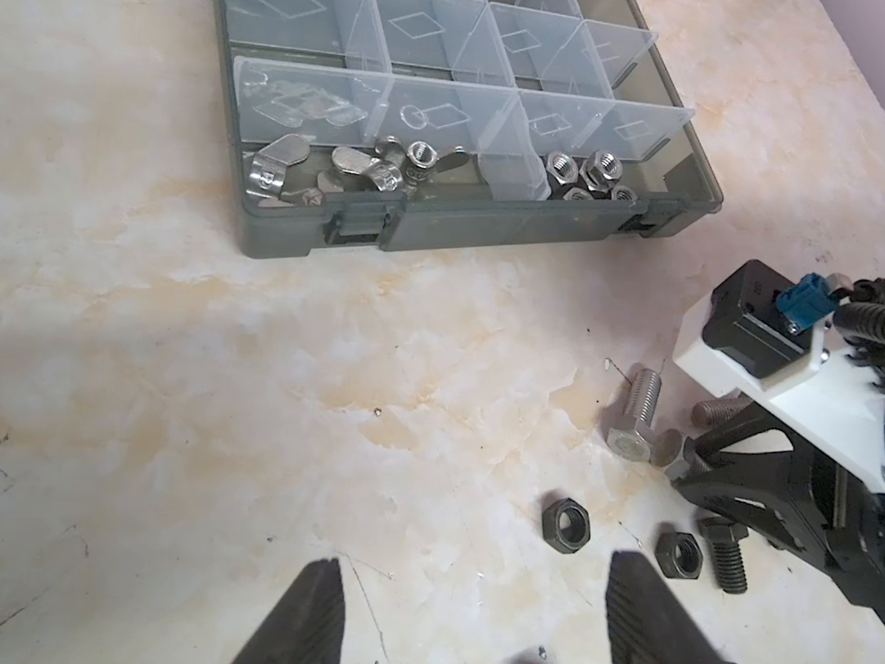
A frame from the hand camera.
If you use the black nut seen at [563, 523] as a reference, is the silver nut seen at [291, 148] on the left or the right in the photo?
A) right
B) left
B
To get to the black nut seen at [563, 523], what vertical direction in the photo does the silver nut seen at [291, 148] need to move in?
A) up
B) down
B
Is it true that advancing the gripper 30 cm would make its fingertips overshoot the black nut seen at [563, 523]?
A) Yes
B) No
A
